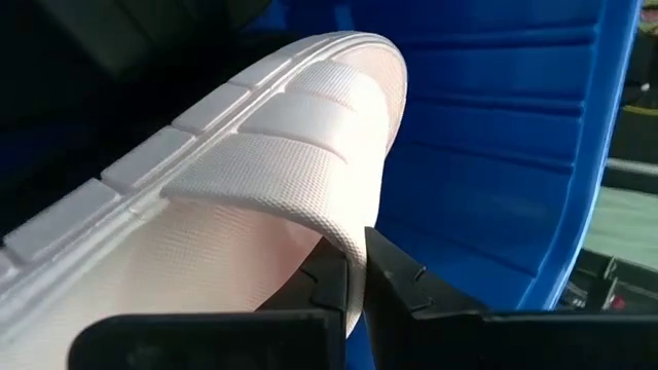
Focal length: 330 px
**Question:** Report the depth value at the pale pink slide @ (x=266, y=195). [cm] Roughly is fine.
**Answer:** 8 centimetres.

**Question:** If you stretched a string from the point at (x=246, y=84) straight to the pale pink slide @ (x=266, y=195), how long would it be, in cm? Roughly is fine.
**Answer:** 5 centimetres.

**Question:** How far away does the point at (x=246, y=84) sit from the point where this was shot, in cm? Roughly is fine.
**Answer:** 11 centimetres.

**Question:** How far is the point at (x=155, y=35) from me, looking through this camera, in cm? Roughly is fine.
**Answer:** 14 centimetres.

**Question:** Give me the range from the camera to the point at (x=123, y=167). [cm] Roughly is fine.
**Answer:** 9 centimetres.

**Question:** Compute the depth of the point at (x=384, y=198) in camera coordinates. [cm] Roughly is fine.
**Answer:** 24 centimetres.

